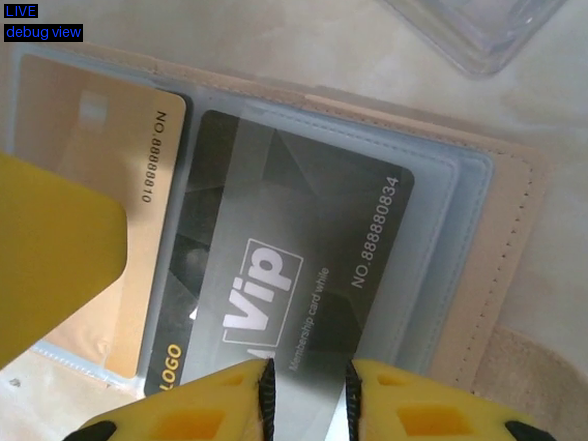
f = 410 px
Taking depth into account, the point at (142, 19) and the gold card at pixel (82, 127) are 35 mm apart.
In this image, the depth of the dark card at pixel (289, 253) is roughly 102 mm.
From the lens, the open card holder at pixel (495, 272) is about 95 mm away.
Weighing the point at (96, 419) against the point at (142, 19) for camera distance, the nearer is the point at (96, 419).
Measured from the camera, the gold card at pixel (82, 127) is 116 mm away.
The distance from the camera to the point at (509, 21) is 83 mm.
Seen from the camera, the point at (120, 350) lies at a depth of 124 mm.
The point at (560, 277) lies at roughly 91 mm from the camera.
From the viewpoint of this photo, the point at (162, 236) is 113 mm away.
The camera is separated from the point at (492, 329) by 95 mm.
